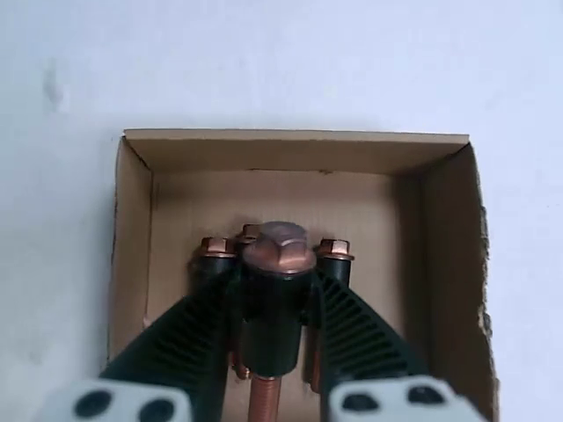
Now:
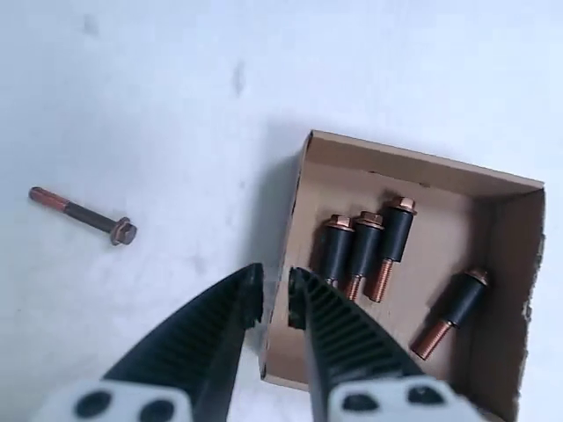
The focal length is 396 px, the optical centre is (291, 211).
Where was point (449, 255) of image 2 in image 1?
[377, 256]
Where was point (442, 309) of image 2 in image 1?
hidden
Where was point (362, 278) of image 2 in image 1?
hidden
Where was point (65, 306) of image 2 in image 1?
out of view
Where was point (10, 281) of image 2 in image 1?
out of view
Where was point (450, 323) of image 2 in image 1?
hidden
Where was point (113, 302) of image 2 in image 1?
out of view
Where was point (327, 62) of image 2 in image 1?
[167, 40]
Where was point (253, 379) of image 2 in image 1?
out of view
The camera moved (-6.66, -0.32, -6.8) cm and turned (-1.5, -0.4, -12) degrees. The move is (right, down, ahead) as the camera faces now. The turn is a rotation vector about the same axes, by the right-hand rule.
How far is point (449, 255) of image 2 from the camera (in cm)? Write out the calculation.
Same point in image 1: (377, 256)
Lens distortion: small
With the camera's turn undone = (377, 256) rotated by (1.5, 0.4, 12) degrees = (369, 263)
Shift in x = 369 - 449 = -80 px
Pixels from centre = 369 - 291 = 78 px
Depth = (focal length * move right - pixels from centre * move ahead) / shift = (396 * (-6.66) - 78 * (-6.8)) / (-80) = (-2637.36 - (-530.4)) / (-80) = -2106.96 / (-80) = 26.3 cm
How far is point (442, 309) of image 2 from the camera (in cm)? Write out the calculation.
Same point in image 1: hidden, so can't triangulate
Depth ~ 26.7 cm
